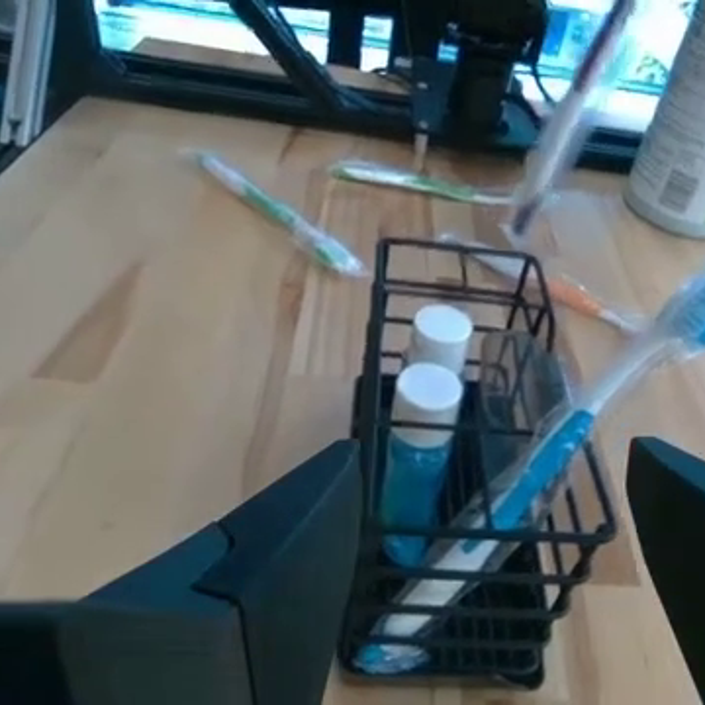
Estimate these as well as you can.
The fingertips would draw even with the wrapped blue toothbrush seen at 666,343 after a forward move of 0.075 m.
